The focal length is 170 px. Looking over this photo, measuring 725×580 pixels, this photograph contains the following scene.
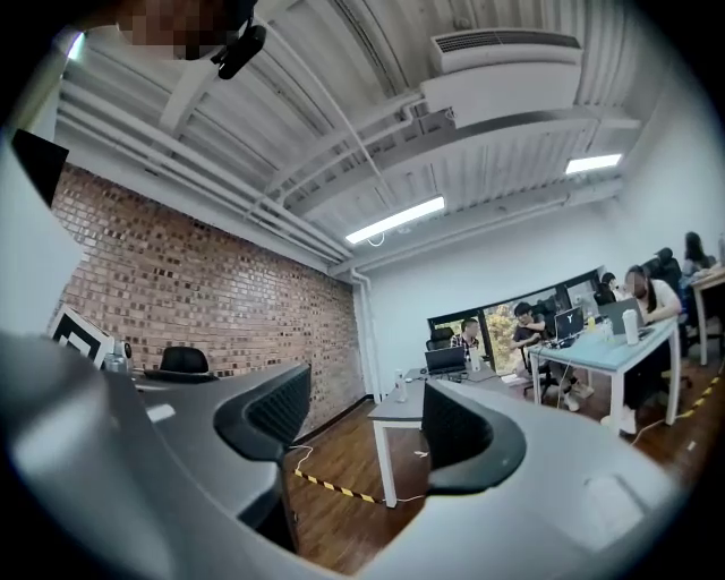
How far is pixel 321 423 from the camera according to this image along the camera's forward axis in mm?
1806

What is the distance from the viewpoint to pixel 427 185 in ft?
6.455

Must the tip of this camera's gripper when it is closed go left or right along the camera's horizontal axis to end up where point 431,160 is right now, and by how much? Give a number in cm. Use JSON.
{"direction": "right", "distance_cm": 62.5}

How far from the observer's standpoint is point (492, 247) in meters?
2.459

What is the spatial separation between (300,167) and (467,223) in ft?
7.061

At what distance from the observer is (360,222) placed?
2561mm

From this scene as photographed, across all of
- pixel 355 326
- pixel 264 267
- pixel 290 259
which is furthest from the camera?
pixel 355 326

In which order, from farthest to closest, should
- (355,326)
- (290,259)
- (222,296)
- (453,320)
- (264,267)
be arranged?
(355,326) > (453,320) > (290,259) > (264,267) > (222,296)

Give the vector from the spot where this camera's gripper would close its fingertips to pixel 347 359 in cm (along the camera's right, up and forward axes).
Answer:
(-29.1, -117.9, 261.9)

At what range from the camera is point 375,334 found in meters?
2.856

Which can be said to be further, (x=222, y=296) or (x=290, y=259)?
(x=290, y=259)

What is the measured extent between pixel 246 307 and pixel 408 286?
98.06 inches

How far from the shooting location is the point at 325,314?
8.413ft

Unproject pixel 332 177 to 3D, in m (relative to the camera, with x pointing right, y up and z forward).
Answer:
(-0.368, 1.240, 1.726)

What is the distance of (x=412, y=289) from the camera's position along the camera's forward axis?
9.728 feet

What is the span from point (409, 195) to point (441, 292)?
163.1cm

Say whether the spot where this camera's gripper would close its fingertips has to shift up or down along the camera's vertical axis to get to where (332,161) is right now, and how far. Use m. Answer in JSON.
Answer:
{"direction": "up", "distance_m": 1.082}

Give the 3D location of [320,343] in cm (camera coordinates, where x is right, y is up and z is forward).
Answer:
(-62.9, -80.4, 227.7)

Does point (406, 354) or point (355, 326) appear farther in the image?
point (355, 326)

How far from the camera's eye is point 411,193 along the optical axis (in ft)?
6.855

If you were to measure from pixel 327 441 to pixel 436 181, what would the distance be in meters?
3.436

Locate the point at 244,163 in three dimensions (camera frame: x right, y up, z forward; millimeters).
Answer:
(-1200, 1222, 1264)

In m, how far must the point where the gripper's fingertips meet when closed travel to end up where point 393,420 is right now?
0.917

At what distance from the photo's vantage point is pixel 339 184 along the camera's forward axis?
1.654 metres

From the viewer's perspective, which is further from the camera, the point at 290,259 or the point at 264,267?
the point at 290,259

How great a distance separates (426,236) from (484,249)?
1144mm

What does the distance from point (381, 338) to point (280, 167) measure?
2923mm
